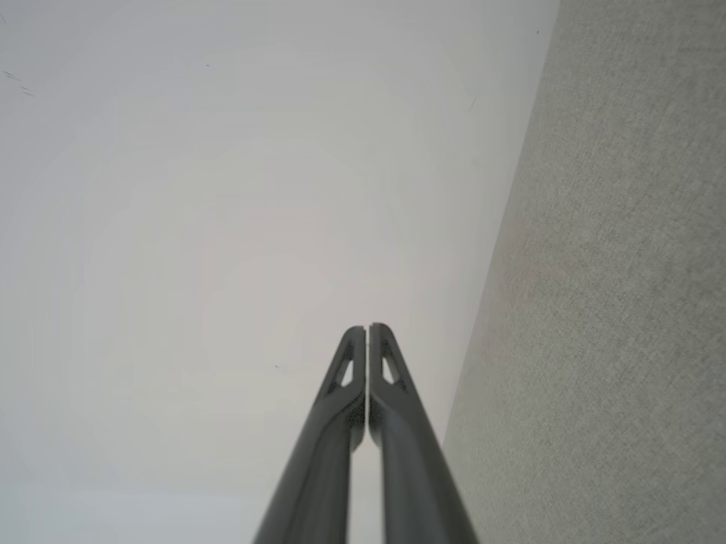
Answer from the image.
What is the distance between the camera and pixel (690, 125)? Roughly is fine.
About 6 in from the camera.
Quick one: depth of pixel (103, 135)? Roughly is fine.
20 in, roughly.
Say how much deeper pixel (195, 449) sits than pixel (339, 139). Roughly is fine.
By about 11 in.
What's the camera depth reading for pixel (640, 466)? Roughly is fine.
Approximately 7 in.
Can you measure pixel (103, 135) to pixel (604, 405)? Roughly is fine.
25 in or so.
